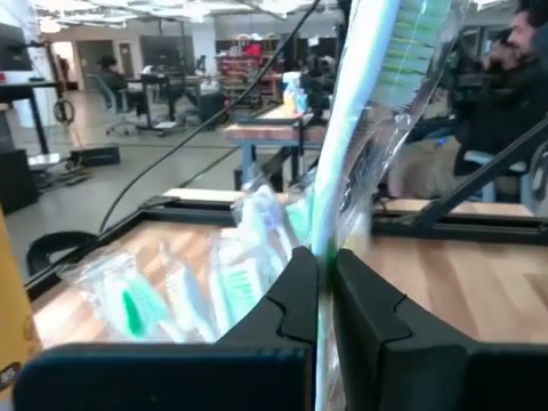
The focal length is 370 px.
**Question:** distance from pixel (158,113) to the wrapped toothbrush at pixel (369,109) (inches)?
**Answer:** 217.6 inches

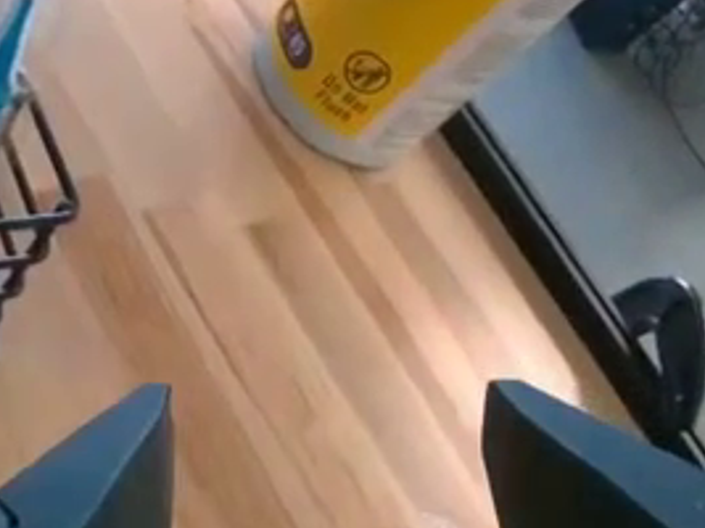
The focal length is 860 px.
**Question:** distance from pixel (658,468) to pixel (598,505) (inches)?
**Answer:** 0.3 inches

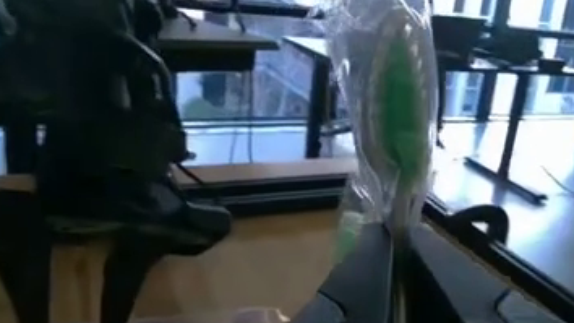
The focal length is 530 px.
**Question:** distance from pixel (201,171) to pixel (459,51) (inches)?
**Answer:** 81.8 inches

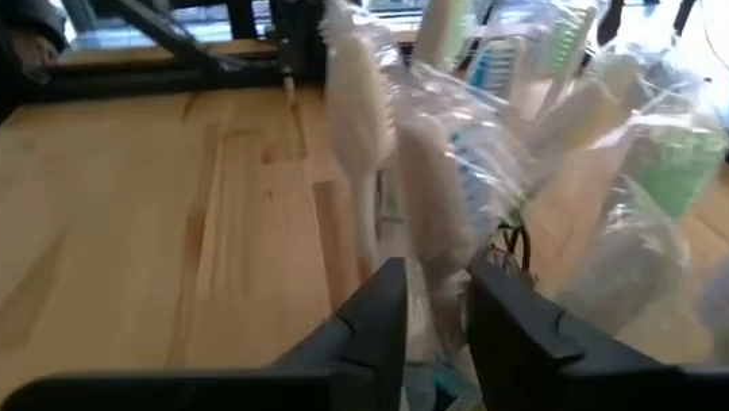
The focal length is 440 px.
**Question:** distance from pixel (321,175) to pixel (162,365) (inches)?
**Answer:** 7.9 inches

